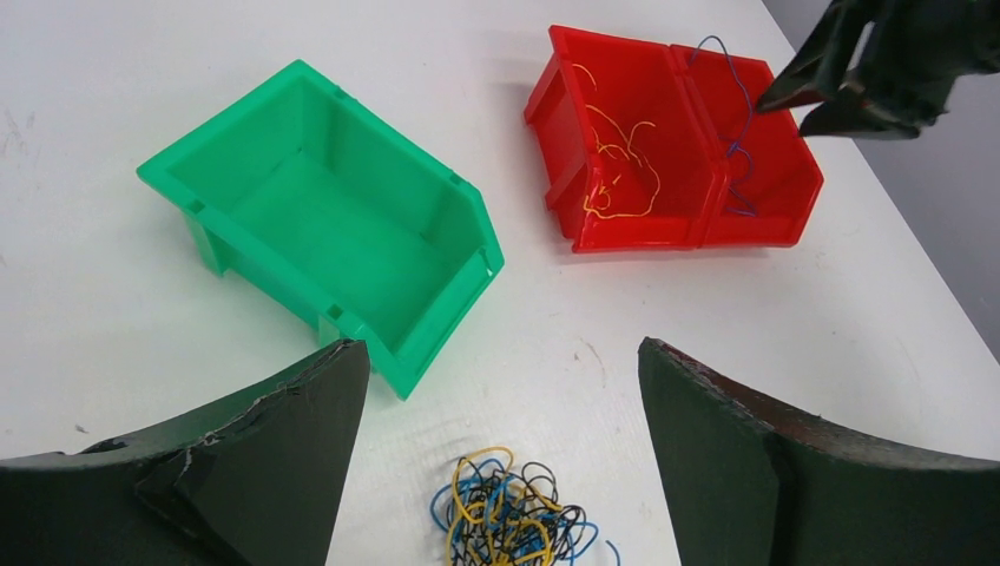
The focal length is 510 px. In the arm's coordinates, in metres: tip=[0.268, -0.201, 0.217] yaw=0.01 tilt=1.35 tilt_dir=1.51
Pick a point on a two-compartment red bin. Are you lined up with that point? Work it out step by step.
Two-compartment red bin: at (637, 112)
Going straight down, the gripper lands at: (398, 453)
Offset right in the image ≈ 0.183 m
Offset up in the image ≈ 0.311 m
Image right, in the arm's axes = (cos(yaw), sin(yaw)) = (cos(0.01), sin(0.01)) = (1.000, 0.010)
Image up, in the arm's axes = (-sin(yaw), cos(yaw)) = (-0.010, 1.000)
Move = offset right × image right + offset up × image up = 0.183 × (1.000, 0.010) + 0.311 × (-0.010, 1.000) = (0.180, 0.313) m
Target = tip + move = (0.268, -0.201) + (0.180, 0.313) = (0.448, 0.112) m
Length of the move = √(0.180² + 0.313²) = 0.361 m
Lined up (within 0.02 m)? 0.361 ≥ 0.02, so no
